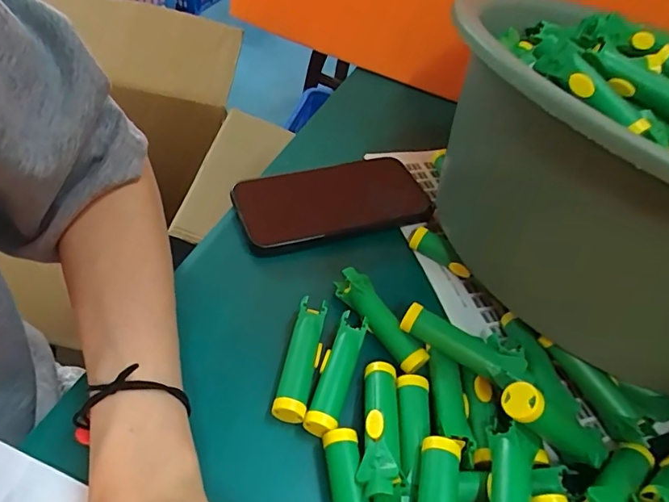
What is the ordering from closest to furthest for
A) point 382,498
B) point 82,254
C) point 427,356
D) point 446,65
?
1. point 382,498
2. point 82,254
3. point 427,356
4. point 446,65

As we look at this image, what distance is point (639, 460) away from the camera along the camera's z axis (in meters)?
0.285

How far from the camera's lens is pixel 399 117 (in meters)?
0.592

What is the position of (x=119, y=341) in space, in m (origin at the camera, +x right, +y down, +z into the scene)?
(-0.115, 0.049, 0.247)

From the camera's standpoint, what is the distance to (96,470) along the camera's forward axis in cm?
21.5

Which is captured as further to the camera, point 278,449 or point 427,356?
point 427,356

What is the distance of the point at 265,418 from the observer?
283 millimetres

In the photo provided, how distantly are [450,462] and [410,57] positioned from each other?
41.2 centimetres

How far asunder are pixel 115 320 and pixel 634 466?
0.973ft

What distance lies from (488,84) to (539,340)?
16.7 centimetres

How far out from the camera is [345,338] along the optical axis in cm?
30.8

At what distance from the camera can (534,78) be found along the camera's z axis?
22.6 centimetres

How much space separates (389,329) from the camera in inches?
12.49

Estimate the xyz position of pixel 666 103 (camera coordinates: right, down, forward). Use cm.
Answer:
(20.4, -9.1, 31.3)

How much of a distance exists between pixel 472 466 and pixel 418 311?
0.092m

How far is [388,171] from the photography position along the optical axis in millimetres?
444

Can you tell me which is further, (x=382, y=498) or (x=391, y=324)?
(x=391, y=324)

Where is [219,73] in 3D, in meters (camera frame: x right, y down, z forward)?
(-0.232, -0.357, 0.943)

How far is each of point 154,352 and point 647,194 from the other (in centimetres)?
24.6

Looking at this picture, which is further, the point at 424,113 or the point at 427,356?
the point at 424,113

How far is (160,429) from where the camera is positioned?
0.228m

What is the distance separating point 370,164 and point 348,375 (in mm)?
214

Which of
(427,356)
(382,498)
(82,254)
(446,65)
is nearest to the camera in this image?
(382,498)
